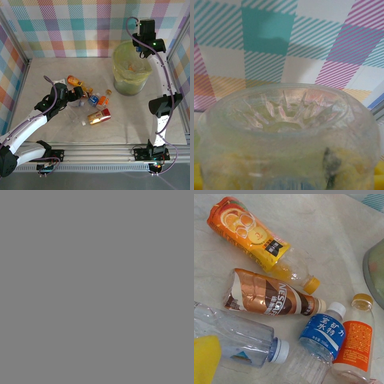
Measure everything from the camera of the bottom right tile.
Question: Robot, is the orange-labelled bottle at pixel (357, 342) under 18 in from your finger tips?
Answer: Yes

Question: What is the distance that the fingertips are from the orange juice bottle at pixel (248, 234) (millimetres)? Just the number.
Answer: 215

